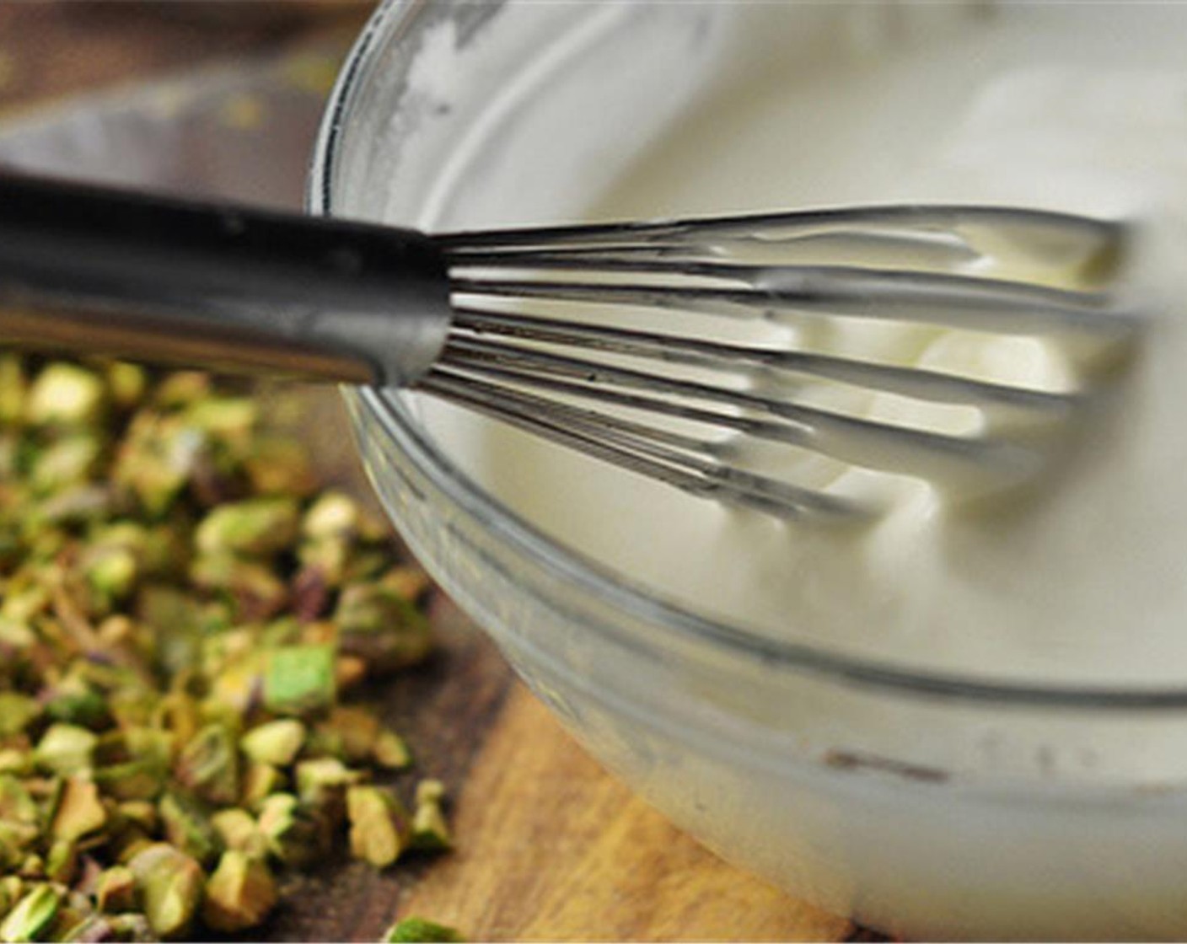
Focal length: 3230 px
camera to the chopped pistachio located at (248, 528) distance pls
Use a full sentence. The chopped pistachio located at (248, 528) has a depth from the camera of 0.42 m.
